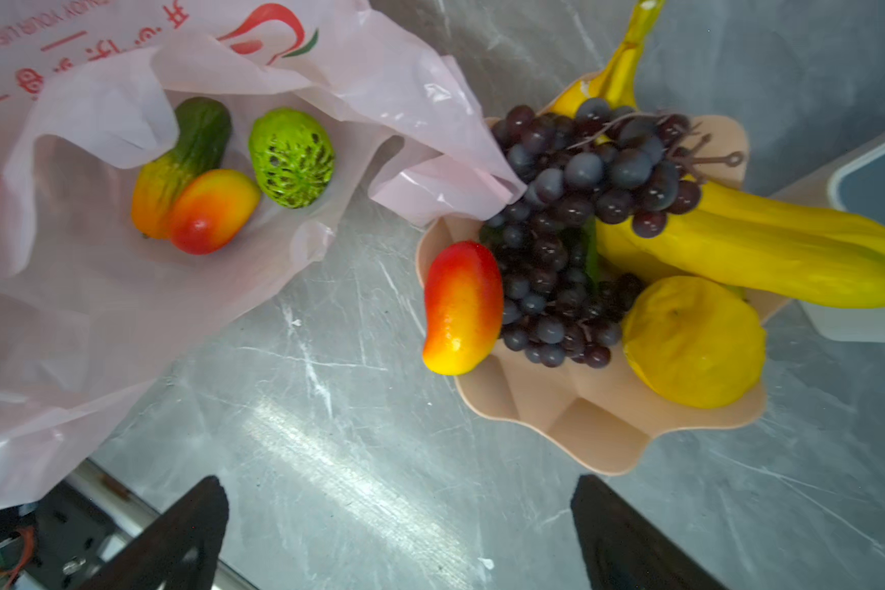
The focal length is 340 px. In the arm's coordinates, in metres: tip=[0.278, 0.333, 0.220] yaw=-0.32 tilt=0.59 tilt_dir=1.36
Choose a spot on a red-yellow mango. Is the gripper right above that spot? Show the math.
Red-yellow mango: at (213, 210)
Going straight down, the gripper lands at: (424, 392)
Gap right in the picture: about -0.175 m
Gap up in the picture: about 0.140 m
Picture right, in the arm's axes = (cos(yaw), sin(yaw)) = (cos(-0.32), sin(-0.32)) = (0.949, -0.315)
Picture up, in the arm's axes = (-sin(yaw), cos(yaw)) = (0.315, 0.949)
Move = gap right * picture right + gap up * picture up = -0.175 * (0.949, -0.315) + 0.140 * (0.315, 0.949) = (-0.122, 0.188) m
Target = tip + move = (0.278, 0.333) + (-0.122, 0.188) = (0.156, 0.521) m
Length of the move = sqrt((-0.122)^2 + 0.188^2) = 0.224 m
Lined up (within 0.02 m)? 0.224 >= 0.02, so no
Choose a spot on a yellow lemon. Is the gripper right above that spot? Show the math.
Yellow lemon: at (694, 343)
Going straight down, the gripper lands at: (424, 392)
Gap right in the picture: about 0.159 m
Gap up in the picture: about 0.040 m
Picture right, in the arm's axes = (cos(yaw), sin(yaw)) = (cos(-0.32), sin(-0.32)) = (0.949, -0.315)
Picture up, in the arm's axes = (-sin(yaw), cos(yaw)) = (0.315, 0.949)
Move = gap right * picture right + gap up * picture up = 0.159 * (0.949, -0.315) + 0.040 * (0.315, 0.949) = (0.163, -0.012) m
Target = tip + move = (0.278, 0.333) + (0.163, -0.012) = (0.441, 0.321) m
Length of the move = sqrt(0.163^2 + (-0.012)^2) = 0.163 m
Lined up (within 0.02 m)? 0.163 >= 0.02, so no
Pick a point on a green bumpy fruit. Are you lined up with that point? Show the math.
Green bumpy fruit: at (292, 156)
Going straight down, the gripper lands at: (424, 392)
Gap right in the picture: about -0.100 m
Gap up in the picture: about 0.171 m
Picture right, in the arm's axes = (cos(yaw), sin(yaw)) = (cos(-0.32), sin(-0.32)) = (0.949, -0.315)
Picture up, in the arm's axes = (-sin(yaw), cos(yaw)) = (0.315, 0.949)
Move = gap right * picture right + gap up * picture up = -0.100 * (0.949, -0.315) + 0.171 * (0.315, 0.949) = (-0.041, 0.194) m
Target = tip + move = (0.278, 0.333) + (-0.041, 0.194) = (0.237, 0.527) m
Length of the move = sqrt((-0.041)^2 + 0.194^2) = 0.198 m
Lined up (within 0.02 m)? 0.198 >= 0.02, so no
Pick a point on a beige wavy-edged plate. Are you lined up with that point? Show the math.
Beige wavy-edged plate: at (589, 424)
Going straight down, the gripper lands at: (424, 392)
Gap right in the picture: about 0.118 m
Gap up in the picture: about -0.013 m
Picture right, in the arm's axes = (cos(yaw), sin(yaw)) = (cos(-0.32), sin(-0.32)) = (0.949, -0.315)
Picture up, in the arm's axes = (-sin(yaw), cos(yaw)) = (0.315, 0.949)
Move = gap right * picture right + gap up * picture up = 0.118 * (0.949, -0.315) + (-0.013) * (0.315, 0.949) = (0.108, -0.050) m
Target = tip + move = (0.278, 0.333) + (0.108, -0.050) = (0.386, 0.283) m
Length of the move = sqrt(0.108^2 + (-0.050)^2) = 0.119 m
Lined up (within 0.02 m)? 0.119 >= 0.02, so no
